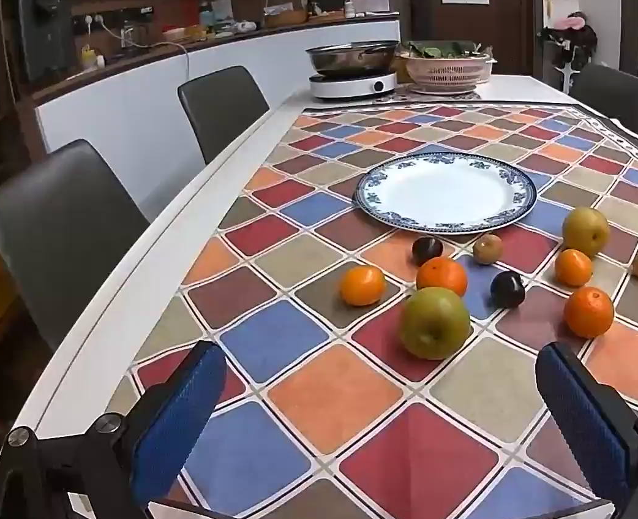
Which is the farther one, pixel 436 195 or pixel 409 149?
pixel 409 149

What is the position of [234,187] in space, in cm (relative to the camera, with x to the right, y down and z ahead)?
(-12.9, -10.6, 55.0)

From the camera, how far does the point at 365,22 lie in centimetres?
177.4

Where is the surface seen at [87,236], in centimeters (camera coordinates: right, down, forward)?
(-52.6, -4.3, 73.3)

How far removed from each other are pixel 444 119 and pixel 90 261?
0.819m

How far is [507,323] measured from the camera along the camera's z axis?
0.254 meters

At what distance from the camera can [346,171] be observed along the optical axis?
0.531 m

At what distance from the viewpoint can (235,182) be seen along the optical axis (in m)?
0.564

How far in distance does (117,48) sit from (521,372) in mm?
1848

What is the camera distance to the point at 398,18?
5.842ft

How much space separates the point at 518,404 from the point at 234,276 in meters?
0.273

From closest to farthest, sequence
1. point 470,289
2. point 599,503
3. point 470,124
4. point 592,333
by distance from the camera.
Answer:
point 599,503 → point 592,333 → point 470,289 → point 470,124

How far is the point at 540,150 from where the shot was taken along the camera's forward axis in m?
0.514

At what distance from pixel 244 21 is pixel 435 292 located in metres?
2.458

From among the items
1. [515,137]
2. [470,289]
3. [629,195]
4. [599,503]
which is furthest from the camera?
[515,137]

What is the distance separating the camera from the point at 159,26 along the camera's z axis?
1.625 meters

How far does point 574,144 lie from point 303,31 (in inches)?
70.38

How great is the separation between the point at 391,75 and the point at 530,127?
433mm

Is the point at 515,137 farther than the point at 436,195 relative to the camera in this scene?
Yes

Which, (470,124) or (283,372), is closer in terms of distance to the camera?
(283,372)

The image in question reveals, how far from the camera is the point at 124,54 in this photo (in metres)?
1.338

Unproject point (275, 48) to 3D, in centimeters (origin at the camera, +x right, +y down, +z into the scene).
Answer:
(-29.1, -119.4, 191.1)

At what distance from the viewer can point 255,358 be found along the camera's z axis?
27.3cm
